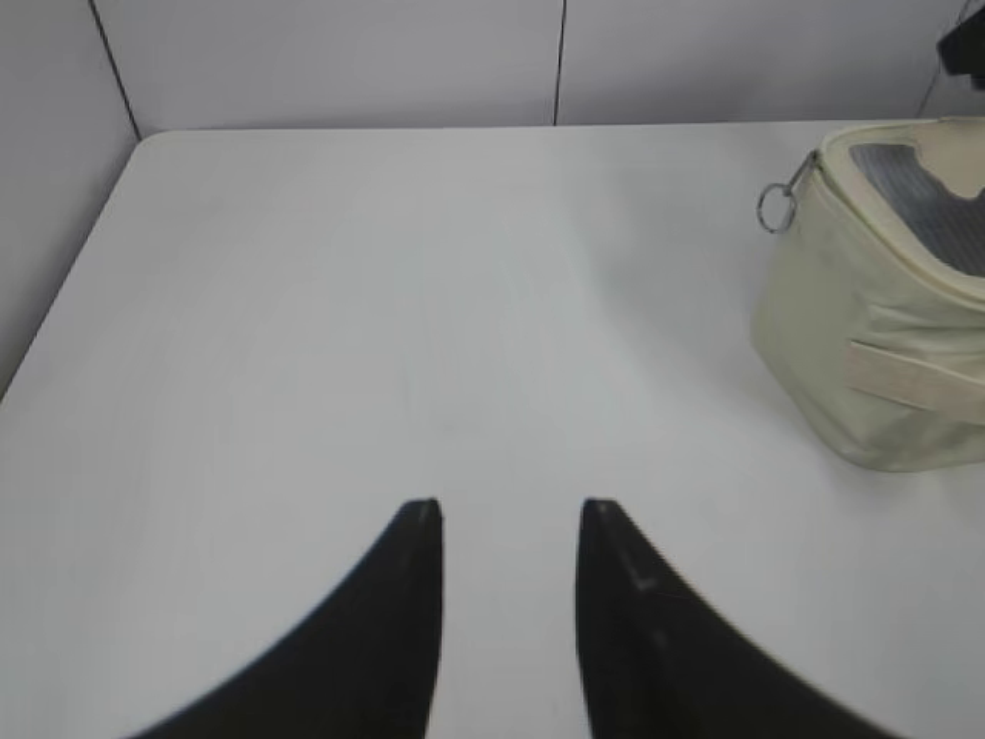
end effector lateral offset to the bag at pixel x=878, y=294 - Right by 7 inches.
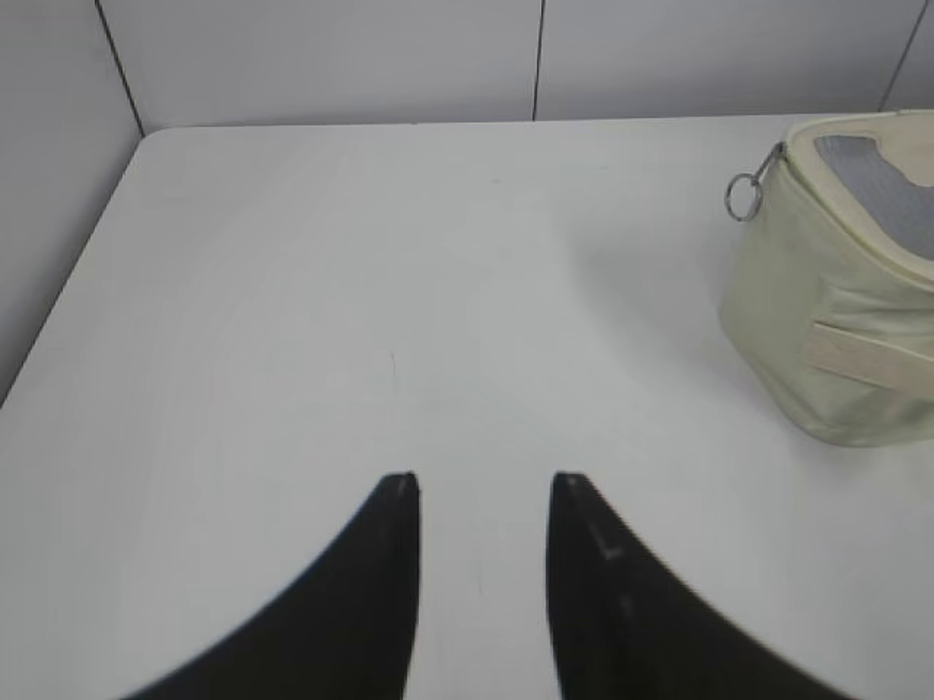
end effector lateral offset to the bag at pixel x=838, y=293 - Right by 7 inches.
